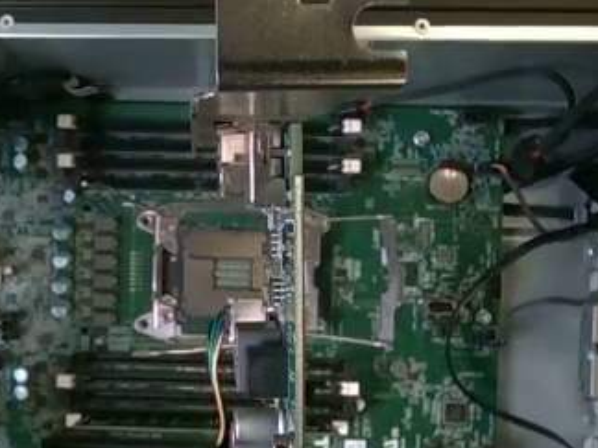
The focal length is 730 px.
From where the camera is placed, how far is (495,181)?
0.40m

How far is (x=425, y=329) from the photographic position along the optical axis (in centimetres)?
39.7

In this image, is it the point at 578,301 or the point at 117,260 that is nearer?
the point at 117,260

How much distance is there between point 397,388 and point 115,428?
15.3cm

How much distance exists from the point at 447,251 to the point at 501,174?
0.161 ft

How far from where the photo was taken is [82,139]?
376 millimetres

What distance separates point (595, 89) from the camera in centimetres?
33.0

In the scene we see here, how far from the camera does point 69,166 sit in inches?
14.40

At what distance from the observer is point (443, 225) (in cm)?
40.0

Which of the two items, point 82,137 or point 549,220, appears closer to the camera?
point 82,137

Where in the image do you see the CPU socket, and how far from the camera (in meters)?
(213,262), 0.385 meters

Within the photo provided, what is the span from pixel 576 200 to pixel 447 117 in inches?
3.43

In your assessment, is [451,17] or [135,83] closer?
[451,17]

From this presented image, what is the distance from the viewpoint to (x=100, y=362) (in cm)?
37.6

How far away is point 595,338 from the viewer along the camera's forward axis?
0.32 metres

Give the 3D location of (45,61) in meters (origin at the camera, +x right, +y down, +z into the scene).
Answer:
(-0.114, -0.074, 0.320)

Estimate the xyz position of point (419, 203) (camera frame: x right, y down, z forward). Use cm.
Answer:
(6.3, -1.0, 40.0)

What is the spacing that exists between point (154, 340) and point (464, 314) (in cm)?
16.5

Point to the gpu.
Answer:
(272,373)
